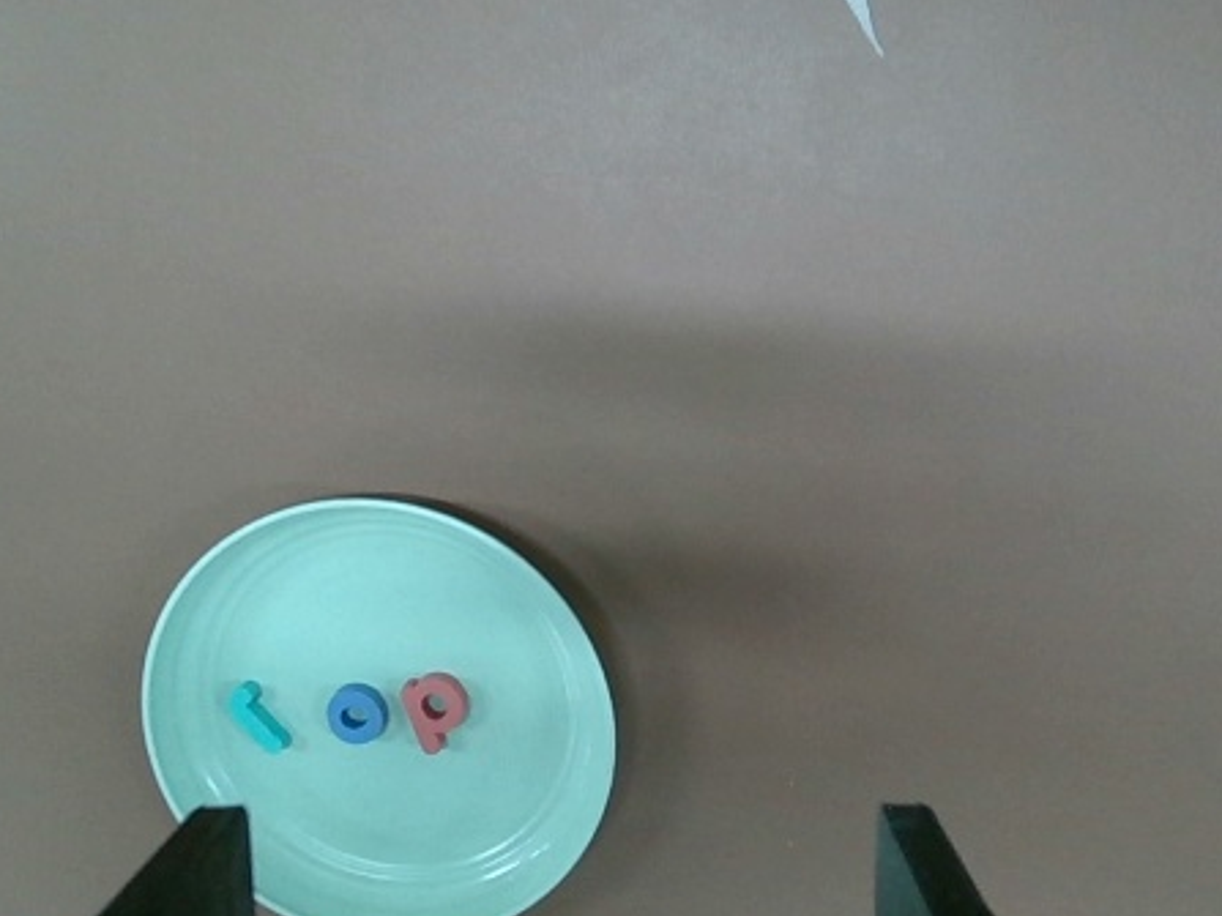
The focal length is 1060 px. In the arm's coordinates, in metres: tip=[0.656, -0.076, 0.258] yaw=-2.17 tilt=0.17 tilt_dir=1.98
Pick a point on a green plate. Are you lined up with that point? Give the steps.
Green plate: pixel (392, 840)
Spot straight below the gripper: (669, 429)
Gap right in the image ≈ -0.124 m
Gap up in the image ≈ -0.183 m
Image right, in the arm's axes = (cos(yaw), sin(yaw)) = (cos(-2.17), sin(-2.17)) = (-0.564, -0.826)
Image up, in the arm's axes = (-sin(yaw), cos(yaw)) = (0.826, -0.564)
Move = gap right × image right + gap up × image up = -0.124 × (-0.564, -0.826) + (-0.183) × (0.826, -0.564) = (-0.081, 0.206) m
Goal = tip + move = (0.656, -0.076) + (-0.081, 0.206) = (0.575, 0.130) m
Distance to move = √((-0.081)² + 0.206²) = 0.221 m
Lined up (within 0.02 m)? 0.221 ≥ 0.02, so no
